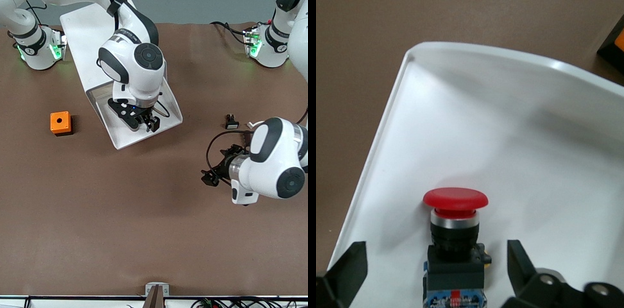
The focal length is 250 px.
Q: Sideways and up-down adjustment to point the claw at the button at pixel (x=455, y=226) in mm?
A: right: 12 mm, then up: 21 mm
